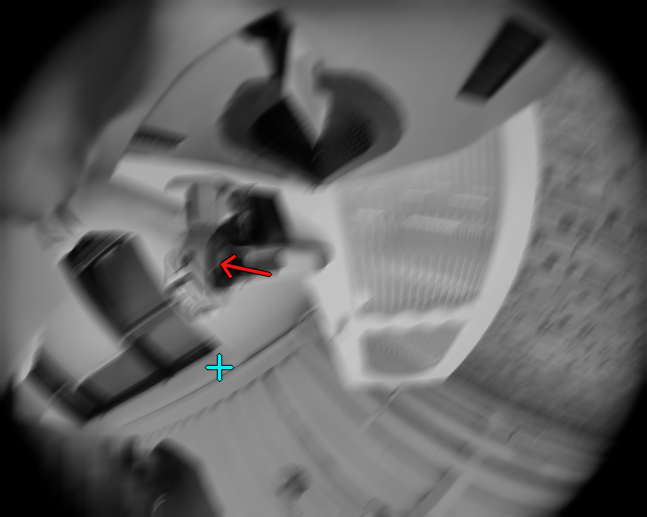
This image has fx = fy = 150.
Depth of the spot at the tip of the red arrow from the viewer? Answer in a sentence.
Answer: In this image, the depth of the spot at the tip of the red arrow is roughly 14.0 cm.
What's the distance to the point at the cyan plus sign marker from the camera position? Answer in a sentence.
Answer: The range from the camera to the point at the cyan plus sign marker is 120.9 cm.
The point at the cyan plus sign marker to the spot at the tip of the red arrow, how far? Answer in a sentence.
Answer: Measured point to point, the point at the cyan plus sign marker and the spot at the tip of the red arrow are 178.8 cm apart.
